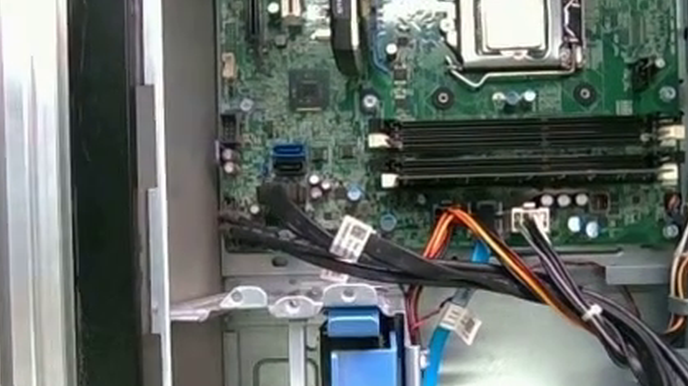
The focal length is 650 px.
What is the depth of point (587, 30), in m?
0.343
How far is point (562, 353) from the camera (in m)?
0.362
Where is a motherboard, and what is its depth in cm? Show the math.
Location: (450, 30)
Endpoints: (220, 52), (677, 52)
Size in the image = 677 - 220 = 457 px
Actual size: about 24.3 cm
Depth = focal length * actual size / size in the image = 650 * 24.3 / 457 = 34.6 cm
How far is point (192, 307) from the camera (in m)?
0.224
